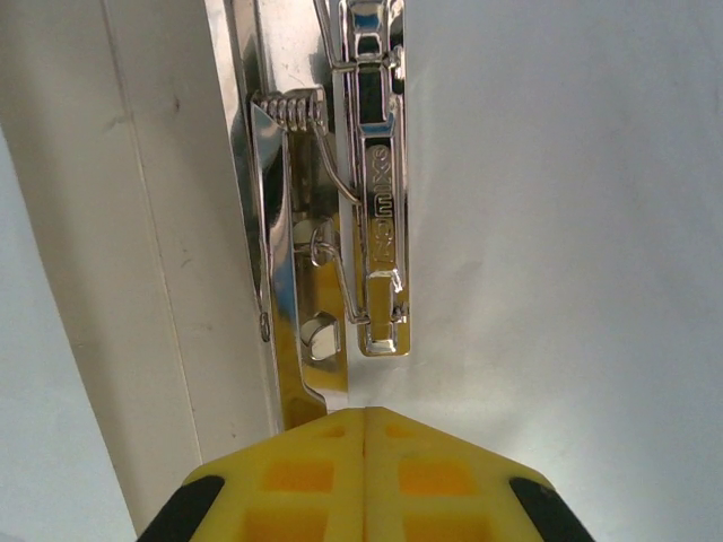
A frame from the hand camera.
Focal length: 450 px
Estimate the depth separation of the point at 194,401 relative to the point at 64,19. Round it. approximately 1 inch
Estimate depth: the point at 576,36. Round it. approximately 3 inches
Estimate depth: the point at 285,107. Round it. approximately 3 inches
